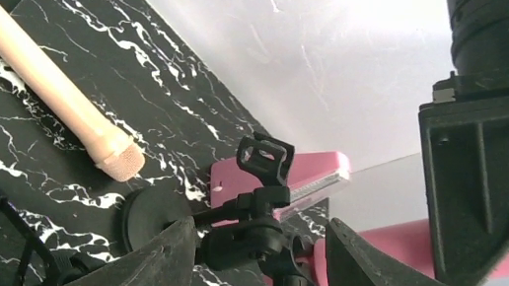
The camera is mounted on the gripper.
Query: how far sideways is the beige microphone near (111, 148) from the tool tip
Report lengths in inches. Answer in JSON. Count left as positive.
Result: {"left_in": 6.2}
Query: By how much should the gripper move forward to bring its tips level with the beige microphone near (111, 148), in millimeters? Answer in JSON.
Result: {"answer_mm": 203}
